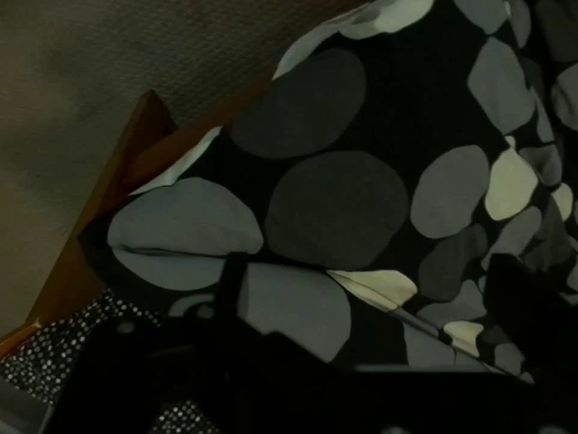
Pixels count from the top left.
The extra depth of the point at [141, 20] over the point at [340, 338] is 722 millimetres.
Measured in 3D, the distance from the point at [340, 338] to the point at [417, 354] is 112 millimetres.
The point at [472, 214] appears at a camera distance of 437 millimetres.
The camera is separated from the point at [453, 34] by 376 millimetres.
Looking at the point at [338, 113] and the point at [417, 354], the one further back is the point at [417, 354].
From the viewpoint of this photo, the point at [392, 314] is 452 millimetres away.
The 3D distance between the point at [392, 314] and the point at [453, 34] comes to 267 millimetres.
